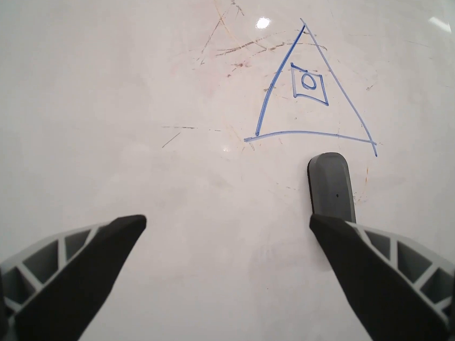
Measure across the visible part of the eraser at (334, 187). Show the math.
True size ≈ 5.8 cm
Endpoints: (309, 191), (351, 186)
Size in pixels = √((351 − 309)² + (191 − 186)²) = 42 px
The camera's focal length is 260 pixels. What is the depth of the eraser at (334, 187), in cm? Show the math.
Distance = focal length × true size / size in pixels = 260 × 5.8 / 42 = 35.9 cm
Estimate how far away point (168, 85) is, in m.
0.303
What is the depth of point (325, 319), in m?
0.317
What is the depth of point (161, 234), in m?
0.269
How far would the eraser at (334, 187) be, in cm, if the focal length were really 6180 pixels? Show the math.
Distance = focal length × true size / size in pixels = 6180 × 5.8 / 42 = 853.4 cm
